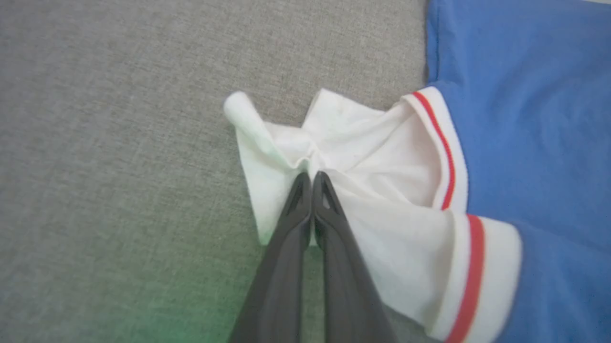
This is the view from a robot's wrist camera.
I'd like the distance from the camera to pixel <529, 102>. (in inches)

5.8

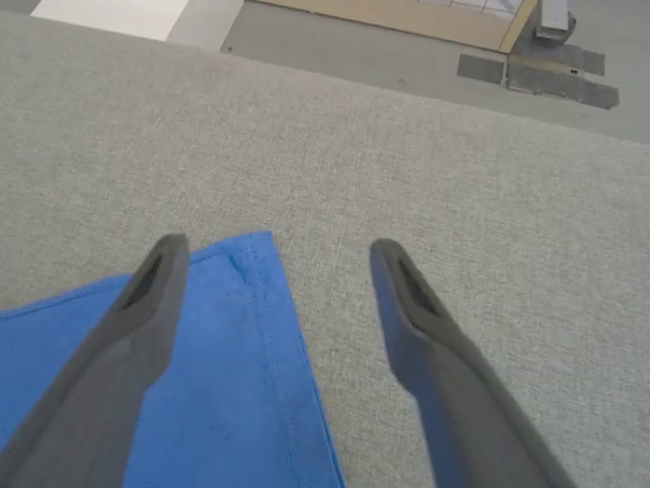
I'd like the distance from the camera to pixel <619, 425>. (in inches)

9.0

